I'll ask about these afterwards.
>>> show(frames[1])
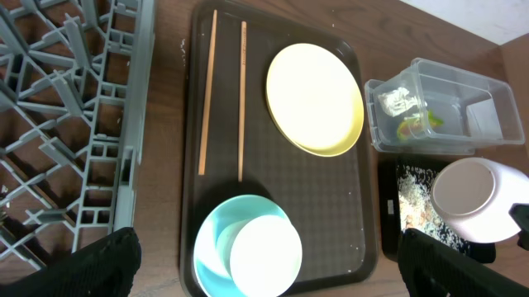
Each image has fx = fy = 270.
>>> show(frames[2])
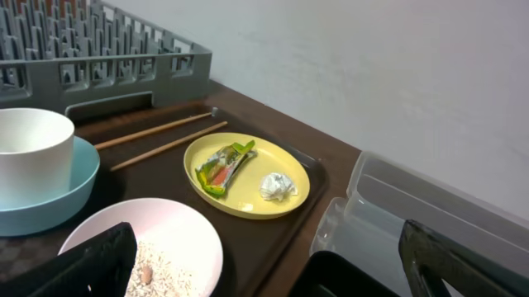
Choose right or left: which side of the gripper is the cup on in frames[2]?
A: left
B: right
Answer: A
